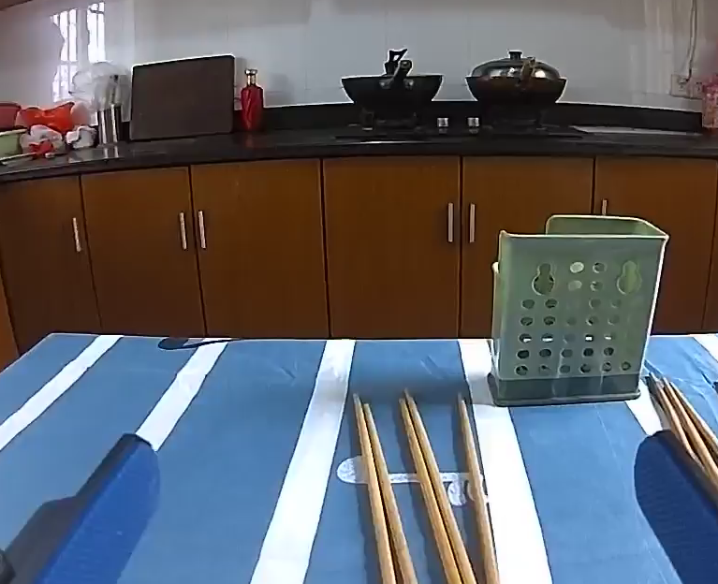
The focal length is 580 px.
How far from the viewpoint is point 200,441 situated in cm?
41.1

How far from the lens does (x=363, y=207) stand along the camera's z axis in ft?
5.071

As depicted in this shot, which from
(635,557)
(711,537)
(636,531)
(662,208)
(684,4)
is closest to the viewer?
(711,537)

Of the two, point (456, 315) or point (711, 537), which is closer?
point (711, 537)

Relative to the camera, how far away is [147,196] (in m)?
1.576

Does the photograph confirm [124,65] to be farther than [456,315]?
Yes

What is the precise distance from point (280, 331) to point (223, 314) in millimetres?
179

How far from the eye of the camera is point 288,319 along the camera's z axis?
1.667 metres

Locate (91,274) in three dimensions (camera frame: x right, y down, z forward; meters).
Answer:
(-0.841, -0.051, 1.669)

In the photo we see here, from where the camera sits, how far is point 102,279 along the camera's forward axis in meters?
1.673

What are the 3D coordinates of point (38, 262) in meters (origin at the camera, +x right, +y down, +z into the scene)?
(-1.049, -0.091, 1.674)

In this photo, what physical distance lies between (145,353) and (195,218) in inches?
43.09

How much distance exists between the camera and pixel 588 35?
1848 millimetres

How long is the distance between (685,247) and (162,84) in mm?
1875

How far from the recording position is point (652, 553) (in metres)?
0.269

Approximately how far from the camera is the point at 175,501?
1.116ft

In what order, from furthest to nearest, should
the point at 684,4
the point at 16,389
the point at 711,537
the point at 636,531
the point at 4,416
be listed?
the point at 684,4 → the point at 16,389 → the point at 4,416 → the point at 636,531 → the point at 711,537

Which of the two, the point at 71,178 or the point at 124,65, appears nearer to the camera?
the point at 71,178

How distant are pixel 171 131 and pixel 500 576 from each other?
2.016 meters

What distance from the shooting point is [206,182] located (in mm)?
1552

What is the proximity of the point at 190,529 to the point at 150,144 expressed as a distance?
5.922 feet

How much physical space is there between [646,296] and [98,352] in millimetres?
522

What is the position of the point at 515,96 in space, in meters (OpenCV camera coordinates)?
(0.463, -0.586, 1.612)
